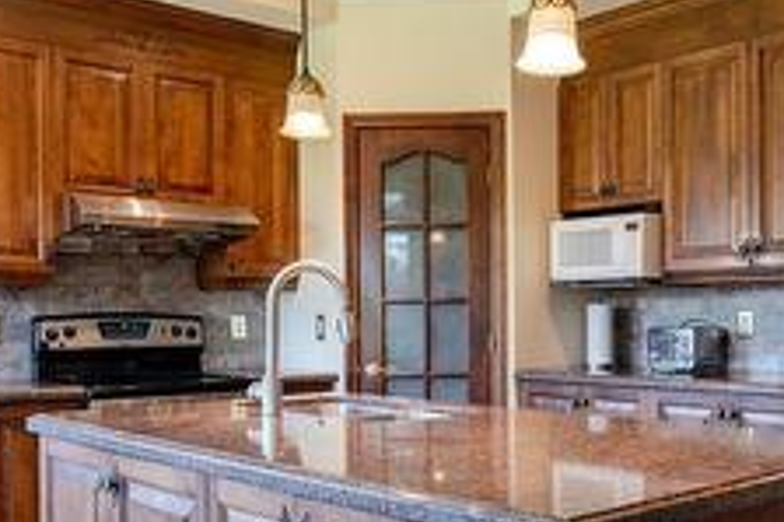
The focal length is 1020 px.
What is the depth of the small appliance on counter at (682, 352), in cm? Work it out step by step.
Opposite edges: (646, 347), (730, 347)
Real size ≈ 36.9 cm
Apparent size = 730 - 646 = 84 px
Depth = focal length × real size / apparent size = 1020 × 36.9 / 84 = 448.1 cm
